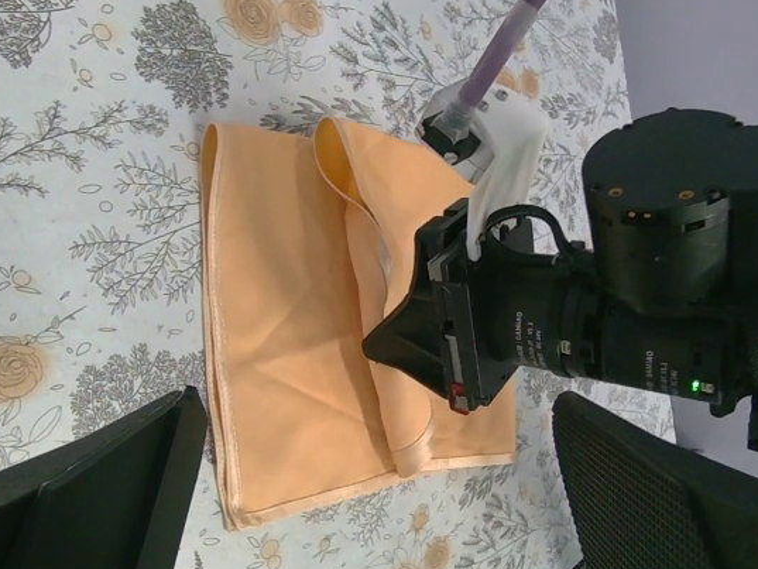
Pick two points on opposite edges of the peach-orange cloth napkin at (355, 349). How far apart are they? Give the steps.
True size ≈ 25.5 cm
Edge pixels: (329, 120), (372, 491)
Size in the image = √((372 - 329)² + (491 - 120)²) = 373 px
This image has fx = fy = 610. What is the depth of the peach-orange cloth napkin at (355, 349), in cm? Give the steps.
Depth = focal length · true size / size in the image = 610 · 25.5 / 373 = 41.7 cm
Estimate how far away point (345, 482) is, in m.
0.415
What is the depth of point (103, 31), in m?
0.316
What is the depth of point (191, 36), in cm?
34.9
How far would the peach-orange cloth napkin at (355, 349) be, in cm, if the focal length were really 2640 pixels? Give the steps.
Depth = focal length · true size / size in the image = 2640 · 25.5 / 373 = 180.5 cm
